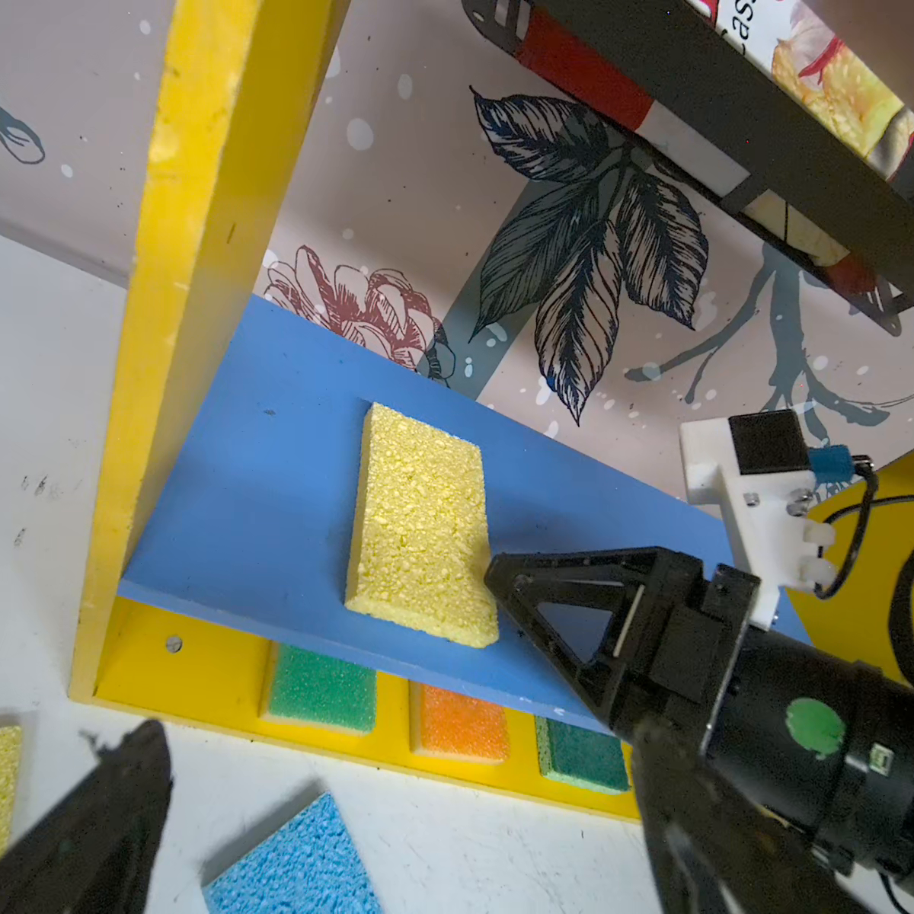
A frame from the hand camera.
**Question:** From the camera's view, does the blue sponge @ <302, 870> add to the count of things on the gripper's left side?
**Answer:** yes

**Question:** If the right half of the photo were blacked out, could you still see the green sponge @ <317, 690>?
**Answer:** yes

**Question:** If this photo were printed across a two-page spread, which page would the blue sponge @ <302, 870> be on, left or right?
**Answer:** left

